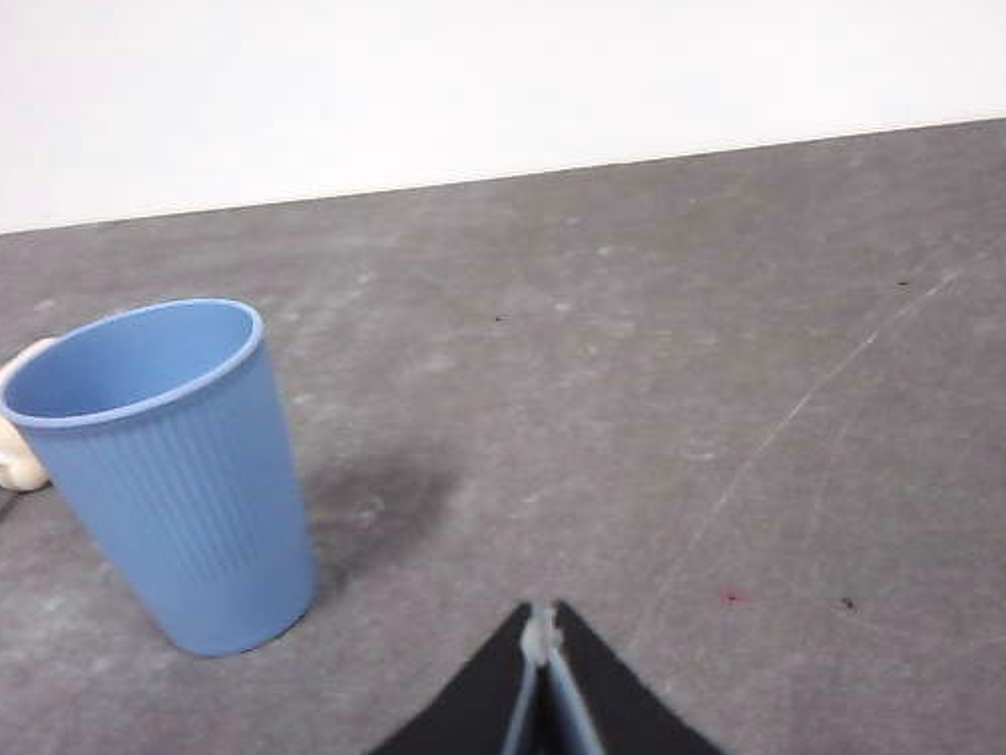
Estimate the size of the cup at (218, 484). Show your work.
True size: about 12.4 cm
Opposite edges: (98, 321), (308, 606)
Size in the image = sqrt((308 - 98)^2 + (606 - 321)^2) = 354 px
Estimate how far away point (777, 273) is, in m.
0.511
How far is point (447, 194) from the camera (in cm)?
74.4
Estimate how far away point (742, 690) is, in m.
0.270
